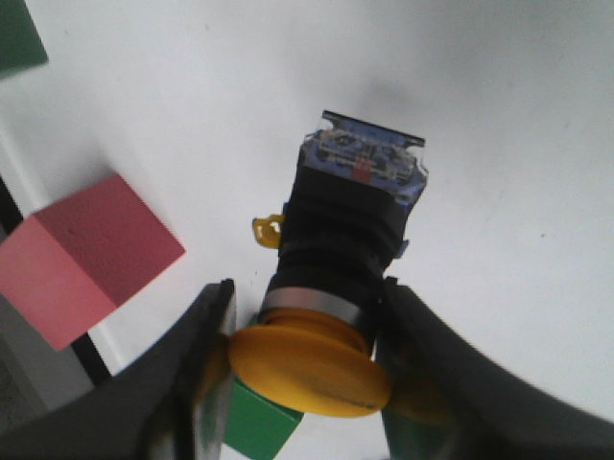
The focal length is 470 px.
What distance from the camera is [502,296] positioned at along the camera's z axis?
21.6 centimetres

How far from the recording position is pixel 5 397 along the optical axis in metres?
0.27

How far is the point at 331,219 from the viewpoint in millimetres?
113

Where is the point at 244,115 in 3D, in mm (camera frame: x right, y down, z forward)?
(-30, -45, 222)

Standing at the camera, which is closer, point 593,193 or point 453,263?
point 593,193

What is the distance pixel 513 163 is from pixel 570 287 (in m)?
0.06

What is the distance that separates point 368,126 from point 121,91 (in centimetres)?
16.2

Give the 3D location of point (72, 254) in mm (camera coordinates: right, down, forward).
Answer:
(-105, 20, 214)

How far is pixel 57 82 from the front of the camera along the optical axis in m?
0.25

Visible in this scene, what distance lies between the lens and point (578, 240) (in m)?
0.20

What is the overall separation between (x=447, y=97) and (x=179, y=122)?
0.418 ft

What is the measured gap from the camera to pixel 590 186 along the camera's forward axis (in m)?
0.18

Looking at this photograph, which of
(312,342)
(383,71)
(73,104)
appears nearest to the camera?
(312,342)

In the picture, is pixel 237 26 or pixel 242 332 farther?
pixel 237 26

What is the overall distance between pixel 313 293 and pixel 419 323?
23mm

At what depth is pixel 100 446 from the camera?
0.174 ft

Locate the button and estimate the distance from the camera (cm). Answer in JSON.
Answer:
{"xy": [309, 370], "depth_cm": 9.0}

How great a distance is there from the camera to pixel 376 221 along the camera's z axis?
0.367 ft
